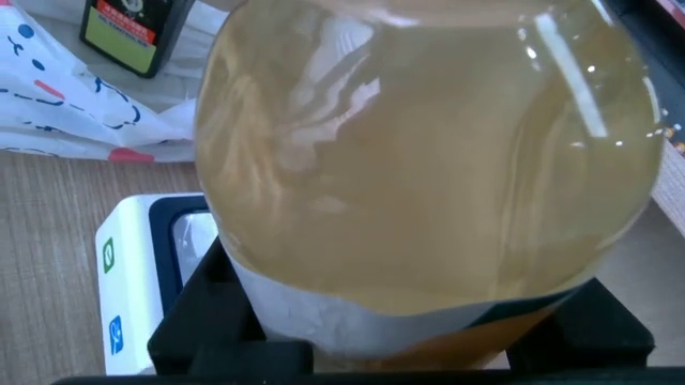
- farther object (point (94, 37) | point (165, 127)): point (94, 37)
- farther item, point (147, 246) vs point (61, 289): point (61, 289)
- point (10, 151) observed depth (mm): 217
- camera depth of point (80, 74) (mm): 175
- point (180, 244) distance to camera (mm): 160
